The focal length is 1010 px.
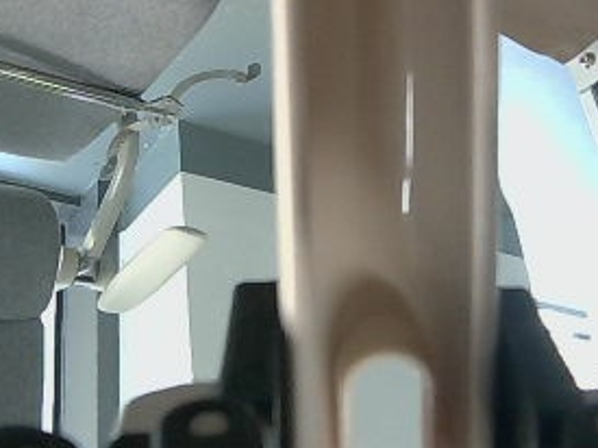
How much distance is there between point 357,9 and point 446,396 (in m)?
0.054

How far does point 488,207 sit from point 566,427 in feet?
0.118

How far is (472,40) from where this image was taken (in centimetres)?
13.5

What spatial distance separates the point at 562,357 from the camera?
0.441 feet

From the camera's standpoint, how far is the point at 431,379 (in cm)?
14.0

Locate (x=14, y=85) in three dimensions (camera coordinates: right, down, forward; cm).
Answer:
(-29.7, -14.4, 104.3)

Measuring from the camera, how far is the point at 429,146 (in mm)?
137

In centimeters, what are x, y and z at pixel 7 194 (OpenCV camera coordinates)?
(-31.9, -3.3, 110.7)

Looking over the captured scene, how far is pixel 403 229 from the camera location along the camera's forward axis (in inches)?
5.44

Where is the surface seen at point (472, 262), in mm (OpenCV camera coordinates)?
(24, 5, 139)

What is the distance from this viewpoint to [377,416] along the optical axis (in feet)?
0.464

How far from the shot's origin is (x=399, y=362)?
140mm

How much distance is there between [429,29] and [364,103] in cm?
1.3

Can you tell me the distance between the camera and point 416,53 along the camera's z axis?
0.443 ft

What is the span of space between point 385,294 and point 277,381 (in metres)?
0.020

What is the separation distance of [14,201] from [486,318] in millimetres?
1027

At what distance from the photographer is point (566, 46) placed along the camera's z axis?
26.56 inches
